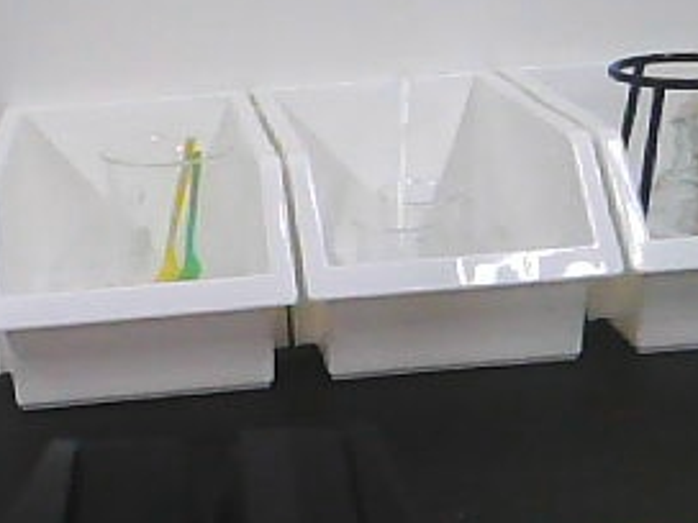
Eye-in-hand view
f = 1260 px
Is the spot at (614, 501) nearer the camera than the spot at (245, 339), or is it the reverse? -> The spot at (614, 501).
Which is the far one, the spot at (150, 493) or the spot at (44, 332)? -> The spot at (44, 332).
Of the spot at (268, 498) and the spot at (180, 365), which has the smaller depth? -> The spot at (268, 498).
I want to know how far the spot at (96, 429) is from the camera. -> Around 60 cm.
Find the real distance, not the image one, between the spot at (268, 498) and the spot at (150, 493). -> Around 1 cm.
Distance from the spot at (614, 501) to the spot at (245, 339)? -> Around 19 cm.
